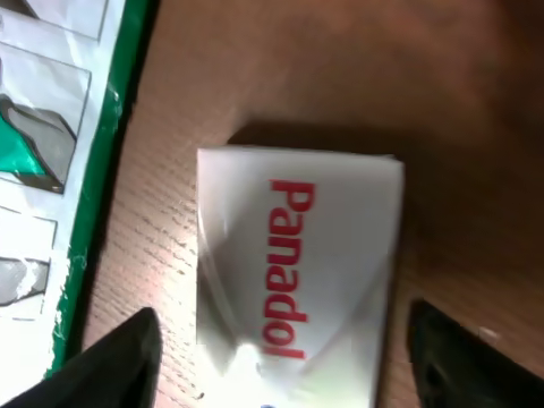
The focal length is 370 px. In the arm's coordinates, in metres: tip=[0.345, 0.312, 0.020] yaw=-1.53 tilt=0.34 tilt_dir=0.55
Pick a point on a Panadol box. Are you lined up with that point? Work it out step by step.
Panadol box: pixel (302, 282)
Going straight down, the gripper lands at: (274, 337)
Error right in the image ≈ 0.008 m
Error up in the image ≈ 0.017 m
Image right, in the arm's axes = (cos(yaw), sin(yaw)) = (cos(-1.53), sin(-1.53)) = (0.041, -0.999)
Image up, in the arm's axes = (-sin(yaw), cos(yaw)) = (0.999, 0.041)
Move = error right * image right + error up * image up = 0.008 * (0.041, -0.999) + 0.017 * (0.999, 0.041) = (0.017, -0.007) m
Target = tip + move = (0.345, 0.312) + (0.017, -0.007) = (0.362, 0.305) m
Length of the move = sqrt(0.017^2 + (-0.007)^2) = 0.018 m
Lined up (within 0.02 m)? 0.018 < 0.02, so yes
